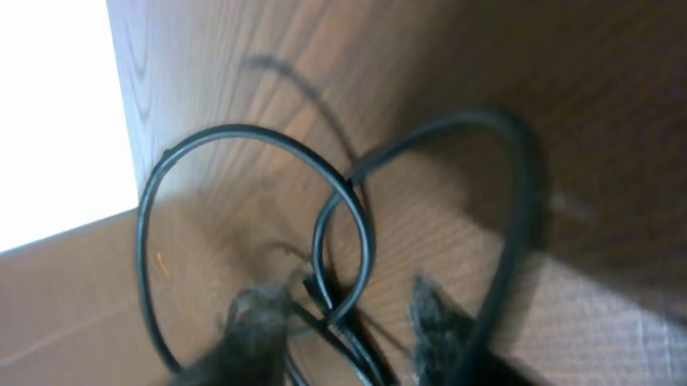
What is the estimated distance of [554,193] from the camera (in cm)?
9.0

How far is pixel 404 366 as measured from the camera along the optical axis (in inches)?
3.25

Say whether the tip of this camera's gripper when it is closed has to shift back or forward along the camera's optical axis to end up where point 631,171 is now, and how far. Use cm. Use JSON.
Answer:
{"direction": "back", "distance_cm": 1.9}

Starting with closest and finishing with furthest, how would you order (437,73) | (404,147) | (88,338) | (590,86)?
(590,86)
(437,73)
(404,147)
(88,338)

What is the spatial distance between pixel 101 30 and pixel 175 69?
0.24 metres

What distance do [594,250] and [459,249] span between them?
0.134 feet

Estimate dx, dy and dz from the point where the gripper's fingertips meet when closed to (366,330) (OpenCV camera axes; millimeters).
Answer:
(15, 41, 94)

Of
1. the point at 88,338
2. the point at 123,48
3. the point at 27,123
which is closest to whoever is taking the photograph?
the point at 123,48

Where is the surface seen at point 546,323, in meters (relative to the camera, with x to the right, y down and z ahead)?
(0.062, 0.040, 0.104)

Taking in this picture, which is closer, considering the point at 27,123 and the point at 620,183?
the point at 620,183

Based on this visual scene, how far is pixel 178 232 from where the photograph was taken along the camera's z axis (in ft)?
1.83

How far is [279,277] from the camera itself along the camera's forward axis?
0.868ft

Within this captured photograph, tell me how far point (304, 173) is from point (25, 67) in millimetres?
476

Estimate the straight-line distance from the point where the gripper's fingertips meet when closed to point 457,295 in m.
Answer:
0.06

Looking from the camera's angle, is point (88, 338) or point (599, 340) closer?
point (599, 340)

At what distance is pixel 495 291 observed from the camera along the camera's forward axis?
0.375 ft

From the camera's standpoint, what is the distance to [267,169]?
0.721 feet

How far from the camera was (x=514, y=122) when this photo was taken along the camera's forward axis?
9.2 centimetres

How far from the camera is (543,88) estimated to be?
0.08m

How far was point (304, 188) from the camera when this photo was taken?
0.624 feet

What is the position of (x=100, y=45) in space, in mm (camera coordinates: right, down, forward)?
(-319, -194, 458)

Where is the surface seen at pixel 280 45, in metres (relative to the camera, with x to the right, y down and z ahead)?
(-0.028, -0.069, 0.164)

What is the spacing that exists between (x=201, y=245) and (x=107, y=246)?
56.5 centimetres

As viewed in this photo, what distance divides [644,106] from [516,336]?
0.257ft

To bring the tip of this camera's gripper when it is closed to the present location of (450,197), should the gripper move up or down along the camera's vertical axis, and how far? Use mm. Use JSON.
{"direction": "up", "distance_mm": 33}

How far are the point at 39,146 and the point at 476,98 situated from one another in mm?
701
